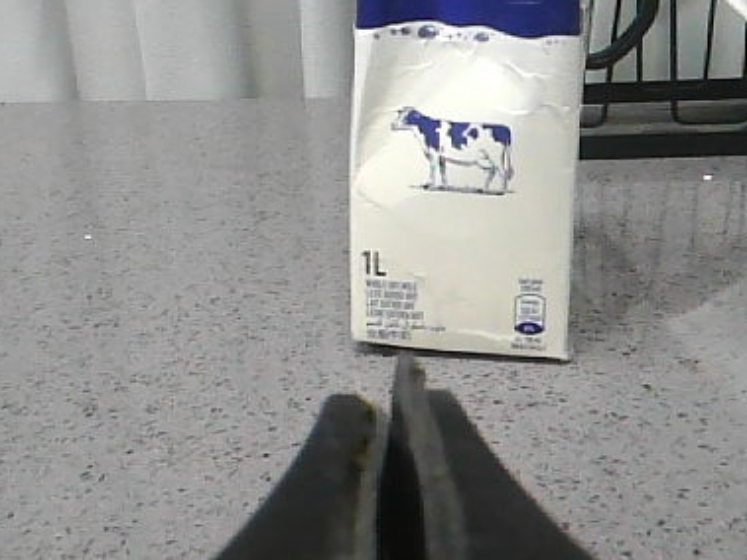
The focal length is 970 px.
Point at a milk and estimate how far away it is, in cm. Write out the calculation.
Location: (468, 81)
Edge pixels: (353, 83), (580, 83)
Size in the image = 580 - 353 = 227 px
Physical size ~ 6.9 cm
Depth = focal length * physical size / size in the image = 970 * 6.9 / 227 = 29.5 cm
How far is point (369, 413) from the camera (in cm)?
10.6
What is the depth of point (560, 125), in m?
0.295
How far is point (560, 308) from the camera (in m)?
0.319
